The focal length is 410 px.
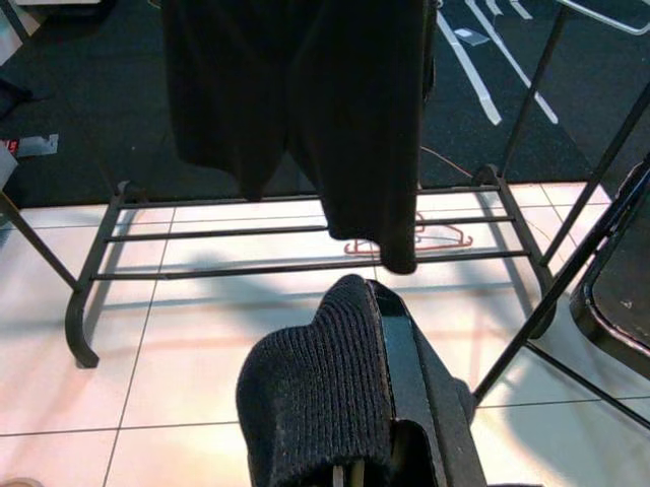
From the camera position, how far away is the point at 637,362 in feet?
1.743

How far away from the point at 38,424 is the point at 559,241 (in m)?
1.126

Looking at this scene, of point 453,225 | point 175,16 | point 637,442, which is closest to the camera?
point 175,16

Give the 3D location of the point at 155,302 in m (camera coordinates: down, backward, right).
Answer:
(0.161, -0.987, -0.411)

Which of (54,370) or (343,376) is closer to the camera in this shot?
(343,376)

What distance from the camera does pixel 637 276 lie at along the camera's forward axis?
580 mm

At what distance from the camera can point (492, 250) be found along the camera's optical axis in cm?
104.9

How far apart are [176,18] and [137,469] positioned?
78.2 centimetres

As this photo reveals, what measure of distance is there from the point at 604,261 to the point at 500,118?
0.972 m

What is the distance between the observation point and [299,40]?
45.6 centimetres

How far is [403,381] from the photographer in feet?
0.225

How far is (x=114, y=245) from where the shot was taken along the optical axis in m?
1.090

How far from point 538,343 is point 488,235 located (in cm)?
30.1

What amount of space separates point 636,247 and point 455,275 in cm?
45.3

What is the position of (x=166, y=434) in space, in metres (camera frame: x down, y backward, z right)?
(0.395, -0.807, -0.317)

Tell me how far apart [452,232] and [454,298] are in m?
0.195

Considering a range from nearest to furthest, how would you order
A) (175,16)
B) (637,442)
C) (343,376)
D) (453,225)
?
1. (343,376)
2. (175,16)
3. (637,442)
4. (453,225)

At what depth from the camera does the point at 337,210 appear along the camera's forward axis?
1.959 feet

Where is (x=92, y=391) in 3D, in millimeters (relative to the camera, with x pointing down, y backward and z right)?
(329, -863, -495)

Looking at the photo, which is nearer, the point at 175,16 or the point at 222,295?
the point at 175,16

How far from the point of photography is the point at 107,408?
0.840 m

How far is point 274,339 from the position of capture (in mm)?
89

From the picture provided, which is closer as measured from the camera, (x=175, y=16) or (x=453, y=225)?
(x=175, y=16)
